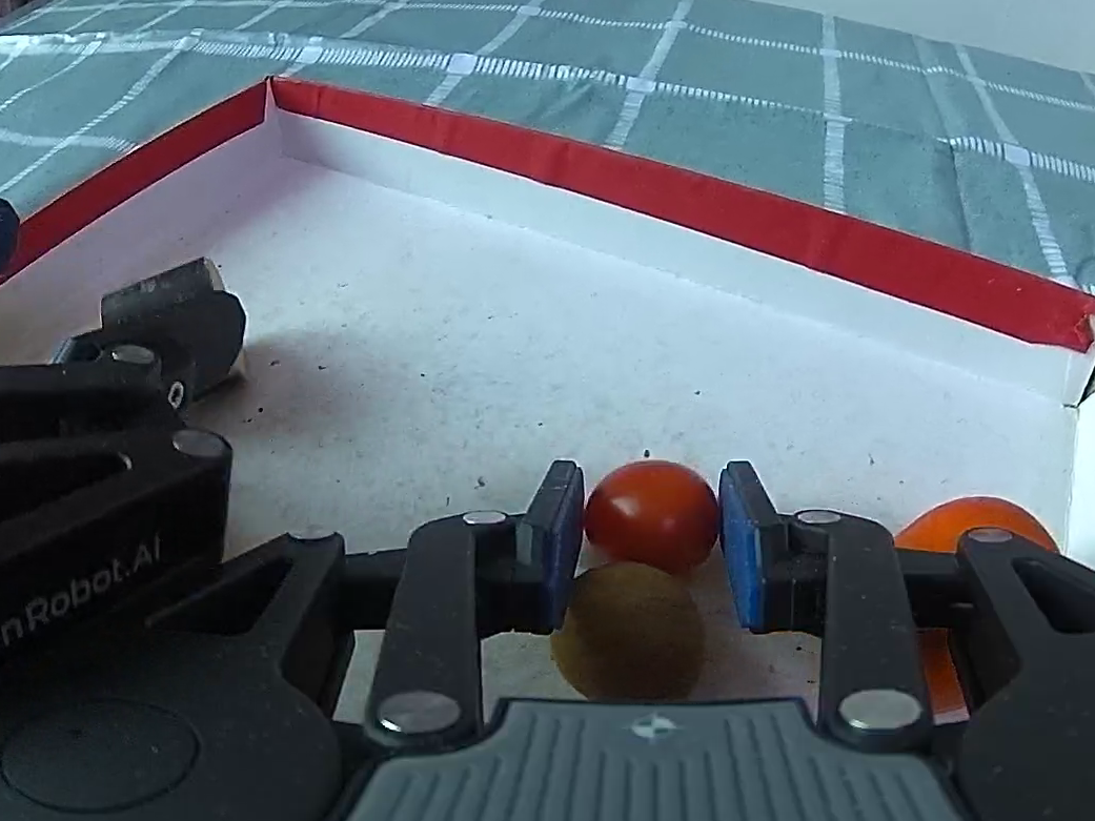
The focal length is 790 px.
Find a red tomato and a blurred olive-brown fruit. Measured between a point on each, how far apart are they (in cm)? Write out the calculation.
Red tomato: pixel (652, 515), depth ≈ 13.6 cm
Blurred olive-brown fruit: pixel (629, 629), depth ≈ 12.9 cm
Difference in the image plane ≈ 2.0 cm
Depth difference = 13.6 − 12.9 = 0.7 cm
Distance = √(difference in the image plane² + depth difference²) = √(2.0² + 0.7²) = 2.1 cm
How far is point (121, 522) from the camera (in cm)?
6.8
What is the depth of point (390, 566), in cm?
9.0
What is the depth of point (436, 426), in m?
0.192
